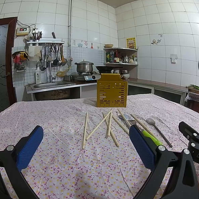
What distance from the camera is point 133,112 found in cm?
44.2

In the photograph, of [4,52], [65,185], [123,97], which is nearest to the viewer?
[65,185]

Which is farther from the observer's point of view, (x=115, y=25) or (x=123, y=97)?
(x=115, y=25)

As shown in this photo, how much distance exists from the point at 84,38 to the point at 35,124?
1.870 metres

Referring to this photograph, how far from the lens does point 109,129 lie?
311 mm

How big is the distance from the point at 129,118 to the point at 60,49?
148.5 cm

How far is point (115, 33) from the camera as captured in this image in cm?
222.4

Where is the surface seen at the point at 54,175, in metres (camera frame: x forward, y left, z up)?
(0.142, 0.077, -0.143)

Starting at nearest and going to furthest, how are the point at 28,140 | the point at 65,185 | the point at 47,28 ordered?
1. the point at 28,140
2. the point at 65,185
3. the point at 47,28

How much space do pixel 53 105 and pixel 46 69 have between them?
1150 mm

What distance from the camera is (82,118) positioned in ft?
1.277

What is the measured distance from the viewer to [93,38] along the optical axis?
185.0cm

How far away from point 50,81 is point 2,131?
4.136 ft

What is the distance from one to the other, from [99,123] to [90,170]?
19.7 cm

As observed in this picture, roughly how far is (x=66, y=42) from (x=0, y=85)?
4.171 feet

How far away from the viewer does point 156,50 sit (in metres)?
1.701

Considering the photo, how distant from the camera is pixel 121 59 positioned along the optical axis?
2.076 meters

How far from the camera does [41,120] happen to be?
34.5cm

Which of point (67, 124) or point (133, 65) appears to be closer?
point (67, 124)

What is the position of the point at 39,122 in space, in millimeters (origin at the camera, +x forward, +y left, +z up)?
(328, 213, -87)

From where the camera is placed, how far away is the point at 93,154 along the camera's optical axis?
214mm

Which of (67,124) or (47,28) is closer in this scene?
(67,124)

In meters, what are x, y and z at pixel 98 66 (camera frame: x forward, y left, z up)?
(1.684, 0.010, 0.548)
